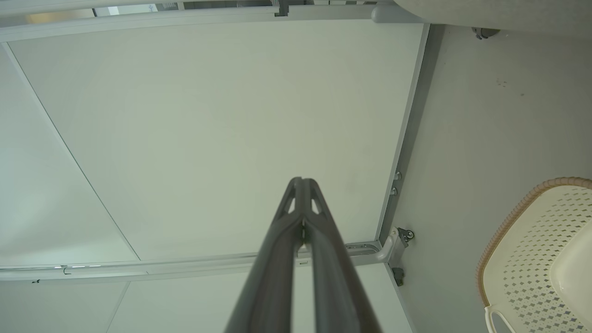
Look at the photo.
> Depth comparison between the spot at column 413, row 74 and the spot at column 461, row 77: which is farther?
the spot at column 413, row 74
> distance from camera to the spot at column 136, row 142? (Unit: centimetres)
76.1 cm
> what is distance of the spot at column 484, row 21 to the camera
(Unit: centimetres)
24.1 cm
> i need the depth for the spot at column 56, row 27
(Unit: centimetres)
57.0 cm
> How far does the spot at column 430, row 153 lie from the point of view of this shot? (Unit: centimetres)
77.1 cm
